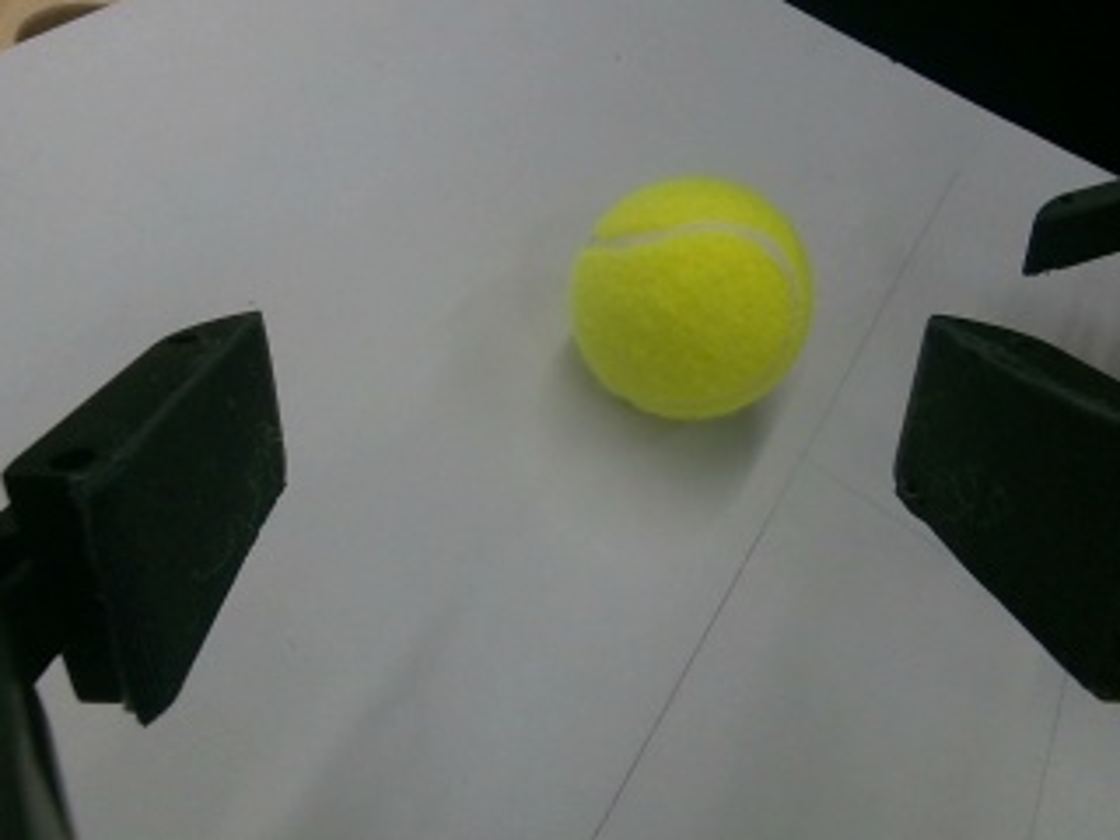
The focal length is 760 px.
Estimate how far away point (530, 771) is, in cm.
17.3
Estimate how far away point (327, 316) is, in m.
0.228
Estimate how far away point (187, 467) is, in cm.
7.9
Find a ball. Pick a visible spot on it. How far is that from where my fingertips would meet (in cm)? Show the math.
Where the fingertips would meet: at (575, 387), depth ≈ 10.8 cm
Ball: at (694, 295), depth ≈ 18.5 cm
Forward = object depth - fingertip depth = 18.5 - 10.8 = 7.7 cm
Right of the fingertips ≈ 3.3 cm
Down from the fingertips ≈ -2.6 cm
Straight-line distance = √(forward² + right² + down²) = √(7.7² + 3.3² + (-2.6)²) = 8.8 cm
